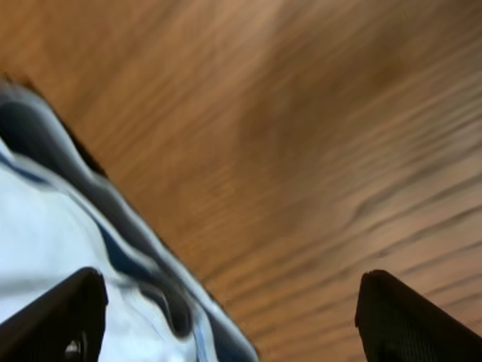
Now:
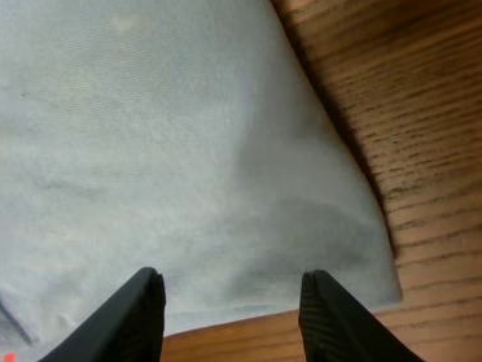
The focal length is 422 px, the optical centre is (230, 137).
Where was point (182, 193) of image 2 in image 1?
hidden
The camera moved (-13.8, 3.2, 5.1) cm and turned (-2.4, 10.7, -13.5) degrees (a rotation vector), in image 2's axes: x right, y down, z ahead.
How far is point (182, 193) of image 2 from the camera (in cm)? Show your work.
In image 1: hidden, so can't triangulate
Estimated depth ~ 17.1 cm
